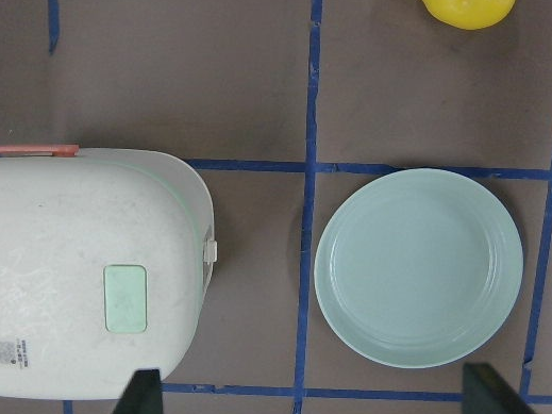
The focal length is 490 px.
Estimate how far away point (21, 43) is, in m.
0.461
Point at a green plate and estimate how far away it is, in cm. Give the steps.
Pixel: (420, 257)
Opposite edges: (315, 268), (521, 268)
Size in pixels = 521 - 315 = 206 px
Real size ≈ 20.3 cm
Depth = focal length × real size / size in pixels = 490 × 20.3 / 206 = 48.3 cm
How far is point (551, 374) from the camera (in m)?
0.518
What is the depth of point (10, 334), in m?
0.314
